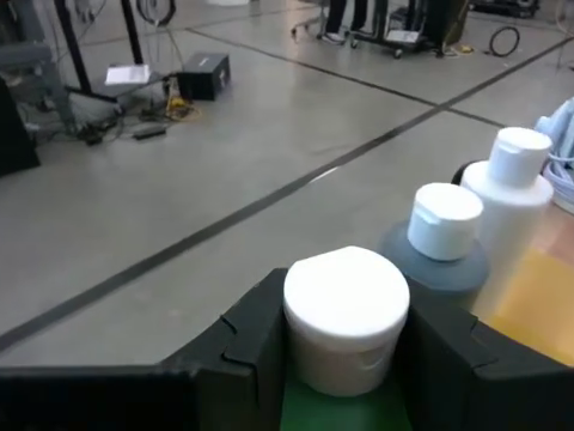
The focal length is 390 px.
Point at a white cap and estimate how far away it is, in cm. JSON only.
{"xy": [447, 208], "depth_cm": 15.8}
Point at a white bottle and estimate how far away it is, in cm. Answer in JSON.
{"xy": [504, 178], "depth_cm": 21.2}
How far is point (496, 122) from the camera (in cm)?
257.7
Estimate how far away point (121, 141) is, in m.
2.33
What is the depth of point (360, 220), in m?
1.76
